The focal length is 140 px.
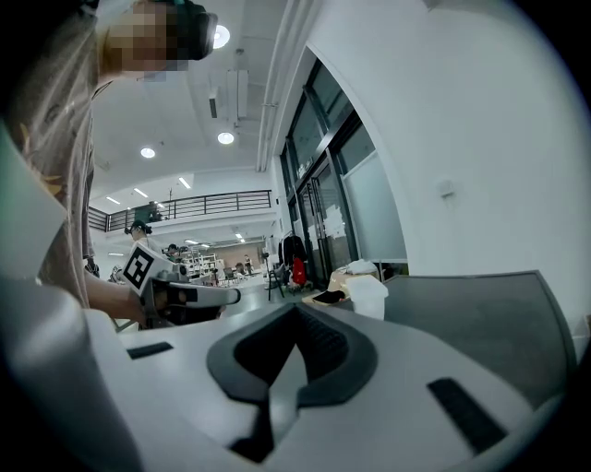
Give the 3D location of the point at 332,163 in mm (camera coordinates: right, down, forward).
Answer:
(566, -1086, 1975)

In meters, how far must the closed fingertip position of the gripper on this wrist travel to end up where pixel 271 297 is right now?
3.41

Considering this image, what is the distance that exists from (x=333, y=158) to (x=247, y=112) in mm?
3337

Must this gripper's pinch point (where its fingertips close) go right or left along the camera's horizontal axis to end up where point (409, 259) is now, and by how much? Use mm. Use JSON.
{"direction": "right", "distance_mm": 824}

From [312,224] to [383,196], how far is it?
186.8 centimetres

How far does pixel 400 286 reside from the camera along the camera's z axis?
17.77 inches

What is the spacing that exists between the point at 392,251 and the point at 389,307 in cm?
123.9

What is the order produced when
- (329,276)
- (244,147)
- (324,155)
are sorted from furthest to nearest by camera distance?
(244,147) > (329,276) > (324,155)

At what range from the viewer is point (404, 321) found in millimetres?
243

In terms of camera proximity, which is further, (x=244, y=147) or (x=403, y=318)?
(x=244, y=147)

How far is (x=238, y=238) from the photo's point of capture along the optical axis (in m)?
5.15

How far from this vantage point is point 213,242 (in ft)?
16.11

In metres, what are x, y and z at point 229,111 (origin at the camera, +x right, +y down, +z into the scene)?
(-1.925, -3.557, 3.007)

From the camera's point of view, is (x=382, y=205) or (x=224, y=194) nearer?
(x=382, y=205)

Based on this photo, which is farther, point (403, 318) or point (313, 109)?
point (313, 109)

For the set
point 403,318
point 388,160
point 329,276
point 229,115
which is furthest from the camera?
point 229,115

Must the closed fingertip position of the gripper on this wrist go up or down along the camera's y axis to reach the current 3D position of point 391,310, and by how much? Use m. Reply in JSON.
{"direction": "down", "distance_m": 0.160}

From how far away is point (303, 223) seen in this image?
342.6 centimetres

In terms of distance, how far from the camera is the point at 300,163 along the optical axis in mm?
3479

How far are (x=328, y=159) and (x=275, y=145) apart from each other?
2858 millimetres

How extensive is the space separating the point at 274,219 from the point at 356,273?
4195mm

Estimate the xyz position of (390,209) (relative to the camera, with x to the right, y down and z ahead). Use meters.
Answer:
(0.979, -0.253, 1.281)

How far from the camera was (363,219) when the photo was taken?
1686 millimetres

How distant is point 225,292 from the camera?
0.514 feet

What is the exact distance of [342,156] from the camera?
1949 mm

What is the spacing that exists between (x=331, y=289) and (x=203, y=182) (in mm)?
5751

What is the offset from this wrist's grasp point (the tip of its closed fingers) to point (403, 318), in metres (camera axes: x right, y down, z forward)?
(0.265, 0.152, 0.150)
